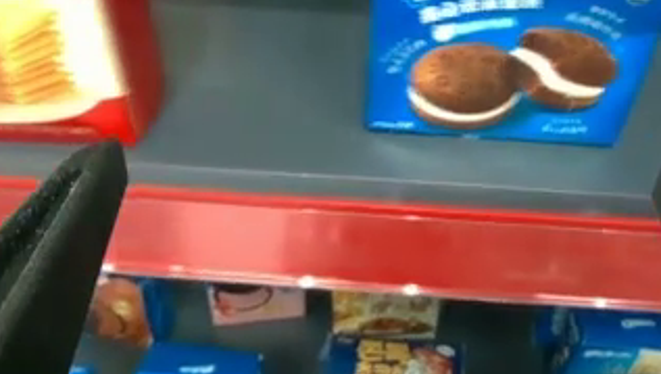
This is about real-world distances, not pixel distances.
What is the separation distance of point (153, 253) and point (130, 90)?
72 mm

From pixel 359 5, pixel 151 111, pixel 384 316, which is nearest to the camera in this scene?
pixel 151 111

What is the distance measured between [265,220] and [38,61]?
0.11 meters

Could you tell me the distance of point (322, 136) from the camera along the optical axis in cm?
30.9

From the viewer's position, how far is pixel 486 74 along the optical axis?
0.29m

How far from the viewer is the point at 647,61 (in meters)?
0.27

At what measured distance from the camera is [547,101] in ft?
0.96

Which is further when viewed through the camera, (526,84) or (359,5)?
(359,5)

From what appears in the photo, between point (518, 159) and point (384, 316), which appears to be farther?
point (384, 316)

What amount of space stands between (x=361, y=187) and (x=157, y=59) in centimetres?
11.4

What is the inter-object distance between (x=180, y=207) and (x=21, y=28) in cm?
9.2

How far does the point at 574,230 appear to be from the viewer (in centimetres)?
28.0

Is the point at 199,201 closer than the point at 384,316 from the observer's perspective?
Yes

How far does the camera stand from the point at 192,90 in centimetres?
33.1

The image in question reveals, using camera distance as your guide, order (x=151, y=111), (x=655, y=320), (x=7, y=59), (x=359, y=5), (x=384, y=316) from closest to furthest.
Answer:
(x=7, y=59), (x=151, y=111), (x=359, y=5), (x=655, y=320), (x=384, y=316)

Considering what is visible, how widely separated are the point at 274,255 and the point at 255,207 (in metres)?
0.02

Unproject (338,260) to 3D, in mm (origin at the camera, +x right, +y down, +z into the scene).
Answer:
(4, 31, 295)

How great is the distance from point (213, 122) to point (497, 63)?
0.419 feet

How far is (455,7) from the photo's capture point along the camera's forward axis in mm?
266

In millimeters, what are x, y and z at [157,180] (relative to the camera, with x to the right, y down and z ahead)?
(-74, -3, 295)

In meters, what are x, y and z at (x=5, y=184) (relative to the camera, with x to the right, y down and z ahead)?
(-0.139, -0.001, 0.294)

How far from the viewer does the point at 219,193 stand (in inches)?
11.48

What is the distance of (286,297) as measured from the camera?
693 millimetres
